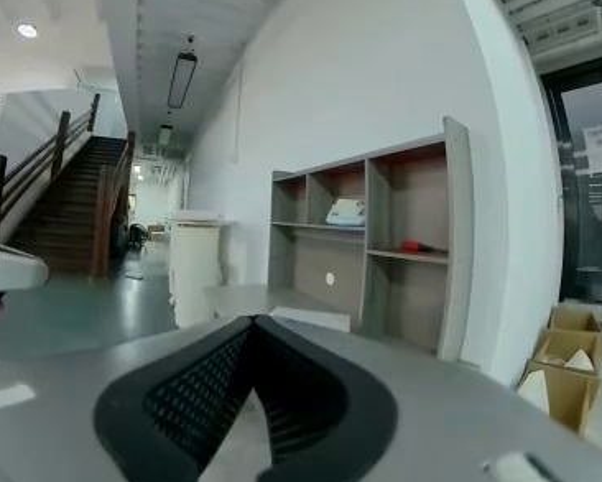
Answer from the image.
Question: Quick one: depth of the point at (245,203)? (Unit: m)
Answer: 1.871m or so.

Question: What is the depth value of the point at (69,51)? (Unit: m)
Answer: I'd say 2.218m.

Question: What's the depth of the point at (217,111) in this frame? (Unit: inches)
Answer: Looks like 106.8in.

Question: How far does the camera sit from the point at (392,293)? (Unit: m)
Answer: The camera is 0.802m from the point at (392,293).

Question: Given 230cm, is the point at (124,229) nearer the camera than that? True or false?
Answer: false

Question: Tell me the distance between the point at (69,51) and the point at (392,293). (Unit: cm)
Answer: It's about 525.6cm.

